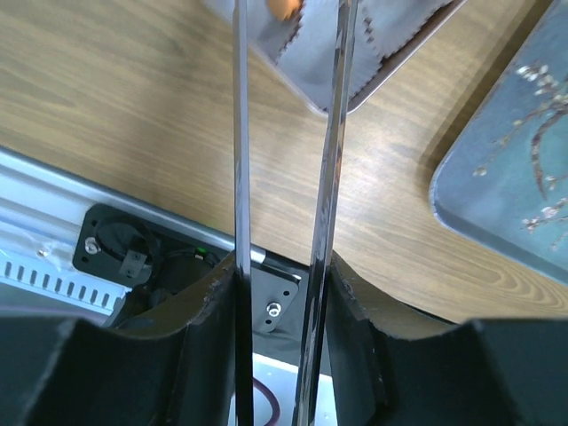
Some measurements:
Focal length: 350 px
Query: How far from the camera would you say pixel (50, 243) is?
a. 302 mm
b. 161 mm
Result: a
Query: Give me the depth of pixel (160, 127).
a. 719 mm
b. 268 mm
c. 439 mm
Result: b
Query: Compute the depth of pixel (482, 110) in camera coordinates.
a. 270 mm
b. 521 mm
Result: a
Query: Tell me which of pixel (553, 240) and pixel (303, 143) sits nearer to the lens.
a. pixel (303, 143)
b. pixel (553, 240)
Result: a
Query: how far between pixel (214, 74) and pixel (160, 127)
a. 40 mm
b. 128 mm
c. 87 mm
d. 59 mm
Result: d
